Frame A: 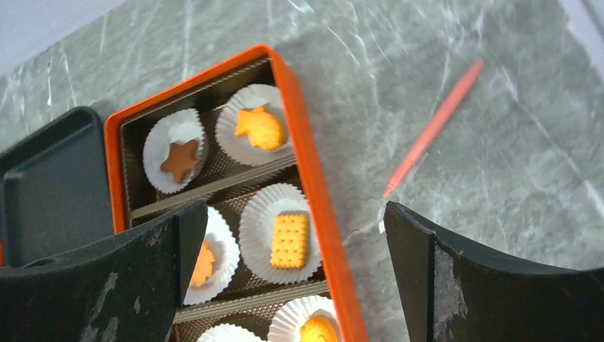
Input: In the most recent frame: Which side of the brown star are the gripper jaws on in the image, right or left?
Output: Right.
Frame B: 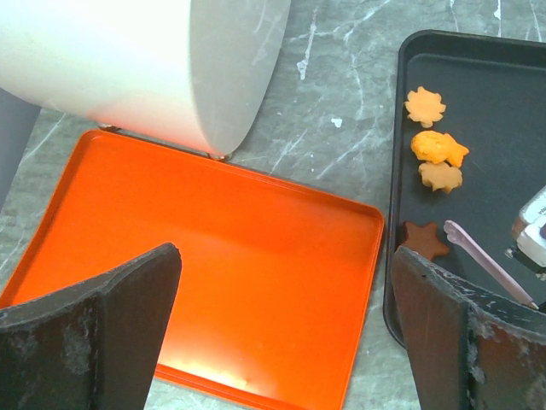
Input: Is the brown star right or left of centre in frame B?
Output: Right.
